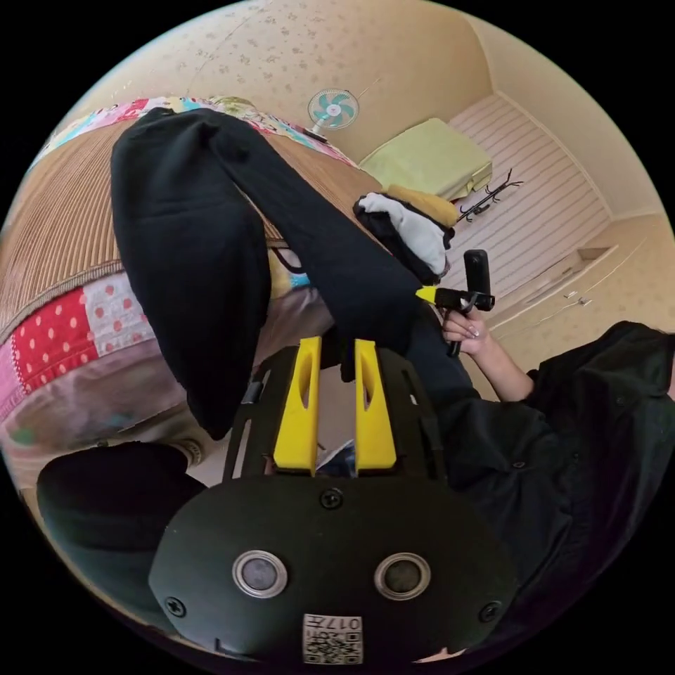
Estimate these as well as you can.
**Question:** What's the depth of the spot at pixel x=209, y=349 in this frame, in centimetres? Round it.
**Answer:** Approx. 14 centimetres.

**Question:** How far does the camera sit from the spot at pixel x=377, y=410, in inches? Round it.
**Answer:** Approx. 3 inches.

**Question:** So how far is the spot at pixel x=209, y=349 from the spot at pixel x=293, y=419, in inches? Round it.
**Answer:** Approx. 5 inches.

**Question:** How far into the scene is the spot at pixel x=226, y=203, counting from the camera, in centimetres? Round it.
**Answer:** Approx. 15 centimetres.

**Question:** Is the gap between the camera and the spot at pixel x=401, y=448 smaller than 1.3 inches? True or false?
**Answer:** False.

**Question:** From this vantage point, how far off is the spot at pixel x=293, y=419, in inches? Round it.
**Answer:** Approx. 3 inches.

